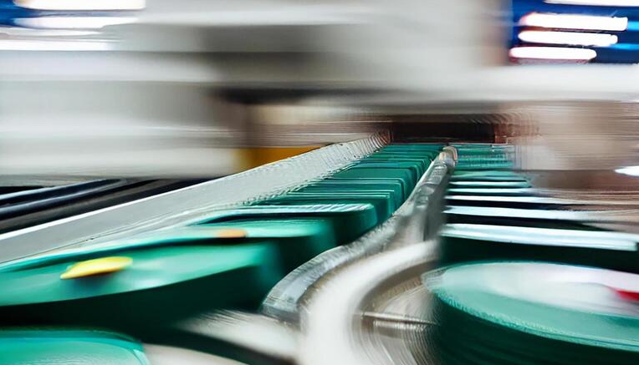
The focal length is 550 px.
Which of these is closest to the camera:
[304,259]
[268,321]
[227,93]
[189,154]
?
[268,321]

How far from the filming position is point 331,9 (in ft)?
13.8

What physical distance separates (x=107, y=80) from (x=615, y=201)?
3.16 m

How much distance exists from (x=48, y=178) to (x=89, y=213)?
7.12 ft

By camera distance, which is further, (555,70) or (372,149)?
(555,70)

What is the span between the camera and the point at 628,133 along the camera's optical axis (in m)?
3.21

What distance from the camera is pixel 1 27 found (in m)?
7.02

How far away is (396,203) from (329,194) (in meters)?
0.40

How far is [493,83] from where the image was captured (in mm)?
5254

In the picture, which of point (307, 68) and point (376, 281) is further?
point (307, 68)

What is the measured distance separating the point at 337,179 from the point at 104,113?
222 centimetres

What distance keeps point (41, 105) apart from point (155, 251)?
335cm

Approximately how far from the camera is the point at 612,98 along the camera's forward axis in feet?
19.4

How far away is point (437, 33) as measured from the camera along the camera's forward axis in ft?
15.7

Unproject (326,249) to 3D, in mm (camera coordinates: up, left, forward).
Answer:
(-129, -22, 1049)

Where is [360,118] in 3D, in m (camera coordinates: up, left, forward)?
(0.61, -0.45, 5.59)

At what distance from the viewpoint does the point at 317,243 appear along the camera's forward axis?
0.96 metres

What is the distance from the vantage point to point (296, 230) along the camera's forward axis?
0.94 meters

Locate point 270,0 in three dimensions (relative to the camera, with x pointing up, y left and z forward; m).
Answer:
(1.22, 0.28, 4.10)

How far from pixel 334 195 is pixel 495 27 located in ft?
14.7

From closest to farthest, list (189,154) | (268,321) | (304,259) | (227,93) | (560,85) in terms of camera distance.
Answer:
(268,321)
(304,259)
(189,154)
(227,93)
(560,85)

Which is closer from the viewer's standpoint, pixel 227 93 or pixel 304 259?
pixel 304 259

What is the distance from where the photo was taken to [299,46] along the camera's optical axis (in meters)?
4.09
